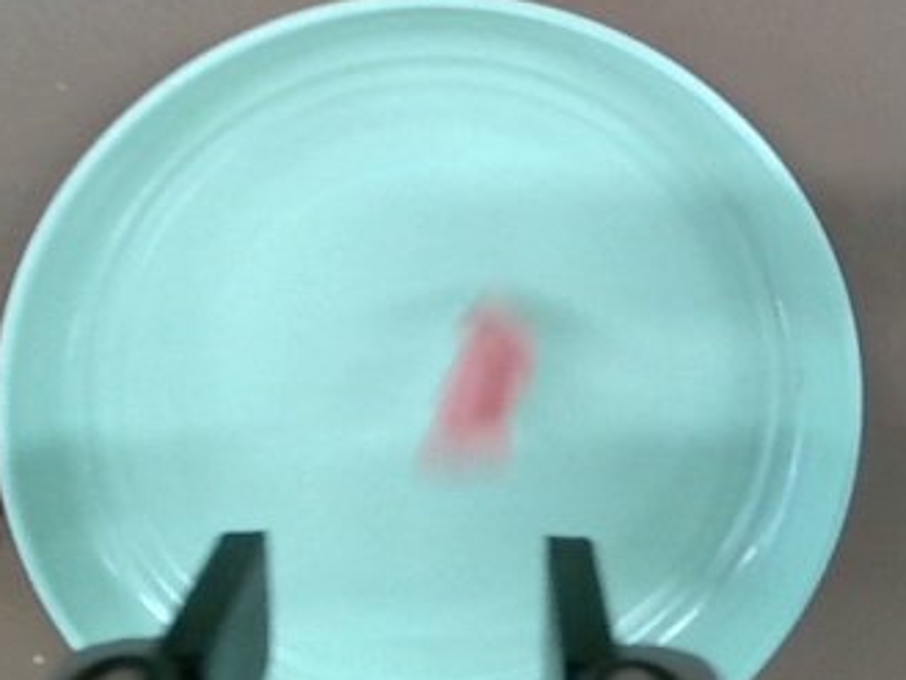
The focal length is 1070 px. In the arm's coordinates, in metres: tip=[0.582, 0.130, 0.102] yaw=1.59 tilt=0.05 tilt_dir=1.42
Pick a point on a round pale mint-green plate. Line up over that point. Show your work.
Round pale mint-green plate: at (257, 268)
Spot straight below the gripper: (414, 401)
Error right in the picture ≈ -0.037 m
Error up in the picture ≈ 0.035 m
Picture right, in the arm's axes = (cos(yaw), sin(yaw)) = (cos(1.59), sin(1.59)) = (-0.019, 1.000)
Picture up, in the arm's axes = (-sin(yaw), cos(yaw)) = (-1.000, -0.019)
Move = error right · picture right + error up · picture up = -0.037 · (-0.019, 1.000) + 0.035 · (-1.000, -0.019) = (-0.034, -0.038) m
New position = tip + move = (0.582, 0.130) + (-0.034, -0.038) = (0.548, 0.092) m
Distance to move = √((-0.034)² + (-0.038)²) = 0.051 m
Already lined up (within 0.02 m)? 0.051 ≥ 0.02, so no
